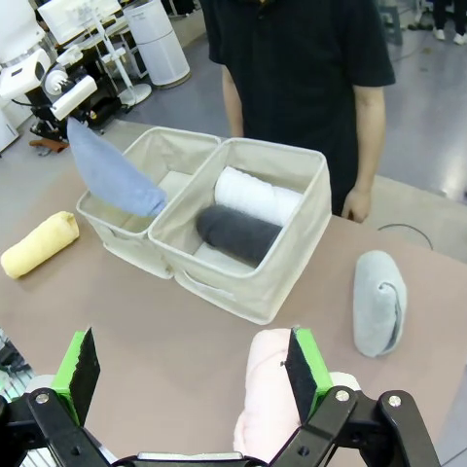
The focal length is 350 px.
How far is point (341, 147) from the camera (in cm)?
74.3
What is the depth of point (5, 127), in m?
3.546
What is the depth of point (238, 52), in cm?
67.3
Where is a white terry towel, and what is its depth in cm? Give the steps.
Location: (238, 190)
Endpoints: (250, 214), (262, 181)
Apparent span = √((262 − 250)² + (214 − 181)²) = 35 px
True span ≈ 6.9 cm
Distance = focal length × true span / apparent span = 350 × 6.9 / 35 = 69.0 cm
